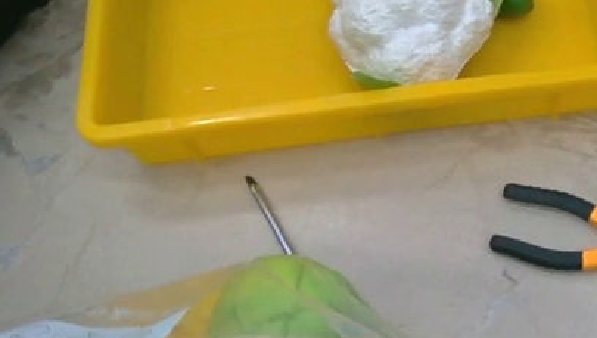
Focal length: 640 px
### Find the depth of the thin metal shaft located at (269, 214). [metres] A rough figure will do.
~0.45 m

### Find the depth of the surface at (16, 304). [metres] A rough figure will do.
~0.46 m

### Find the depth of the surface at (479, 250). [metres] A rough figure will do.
~0.41 m

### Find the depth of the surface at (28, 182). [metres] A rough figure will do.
~0.51 m

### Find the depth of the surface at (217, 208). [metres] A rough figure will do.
~0.46 m

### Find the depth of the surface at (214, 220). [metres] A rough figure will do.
~0.46 m

